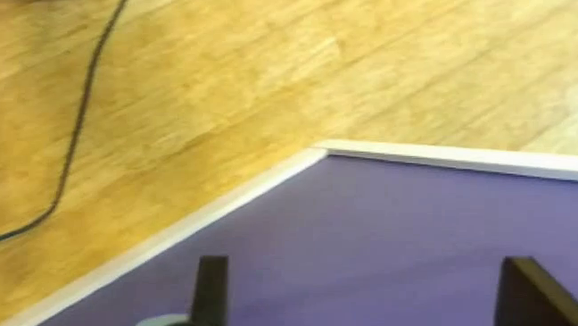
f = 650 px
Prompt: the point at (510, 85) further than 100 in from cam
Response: Nope.

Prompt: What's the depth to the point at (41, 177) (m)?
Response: Roughly 1.058 m.

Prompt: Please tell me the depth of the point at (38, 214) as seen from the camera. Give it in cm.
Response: Roughly 106.4 cm.

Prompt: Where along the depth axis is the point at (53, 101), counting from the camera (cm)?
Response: Roughly 105.6 cm.

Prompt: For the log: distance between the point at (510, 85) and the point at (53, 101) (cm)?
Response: Roughly 102.3 cm.

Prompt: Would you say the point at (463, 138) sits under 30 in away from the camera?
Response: Nope.

